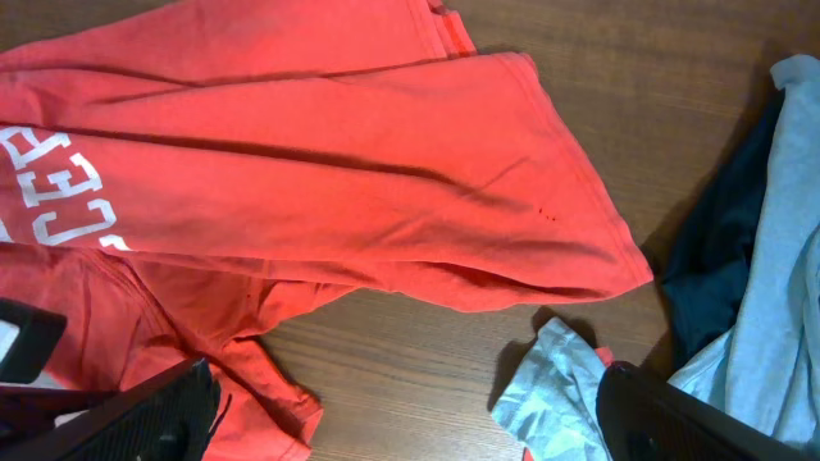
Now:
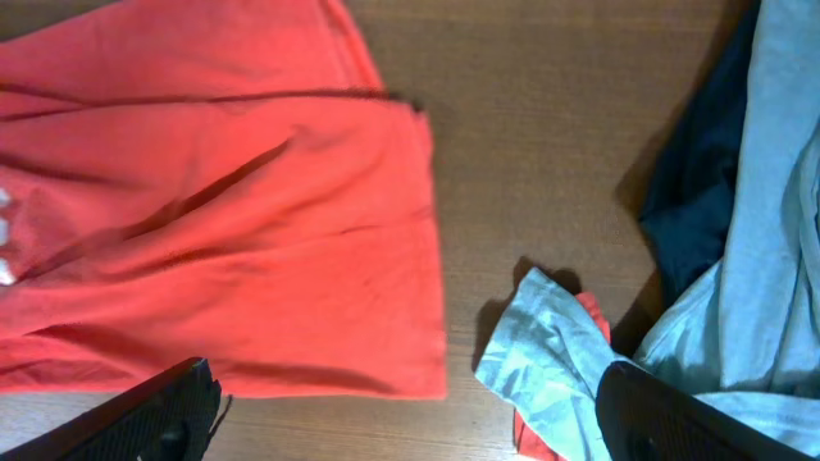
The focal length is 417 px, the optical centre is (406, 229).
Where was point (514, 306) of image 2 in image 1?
[535, 351]
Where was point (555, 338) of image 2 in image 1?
[572, 387]
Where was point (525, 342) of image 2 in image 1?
[546, 387]
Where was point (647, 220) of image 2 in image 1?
[669, 284]
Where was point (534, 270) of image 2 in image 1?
[554, 320]
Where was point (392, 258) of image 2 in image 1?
[423, 290]
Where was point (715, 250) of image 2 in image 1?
[728, 319]
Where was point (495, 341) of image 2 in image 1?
[515, 383]
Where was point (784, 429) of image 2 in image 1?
out of view
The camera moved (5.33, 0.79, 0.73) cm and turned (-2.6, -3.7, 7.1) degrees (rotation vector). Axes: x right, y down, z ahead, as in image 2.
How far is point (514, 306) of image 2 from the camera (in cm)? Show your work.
Match in image 1: (535, 351)
Lens distortion: small
Corrected for the turn = (535, 351) rotated by (2.6, 3.7, -7.1) degrees = (577, 315)
Parallax in x = 577 - 514 = 63 px
Pixels from centre = 577 - 406 = 171 px
Depth = (focal length * move right - pixels from centre * move ahead) / parallax = (417 * 5.33 - 171 * 0.73) / 63 = (2222.61 - 124.83) / 63 = 2097.78 / 63 = 33.3 cm
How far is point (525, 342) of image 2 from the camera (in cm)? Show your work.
Match in image 1: (546, 387)
Lens distortion: small
Corrected for the turn = (546, 387) rotated by (2.6, 3.7, -7.1) degrees = (592, 349)
Parallax in x = 592 - 525 = 67 px
Pixels from centre = 592 - 406 = 186 px
Depth = (focal length * move right - pixels from centre * move ahead) / parallax = (417 * 5.33 - 186 * 0.73) / 67 = (2222.61 - 135.78) / 67 = 2086.83 / 67 = 31.1 cm
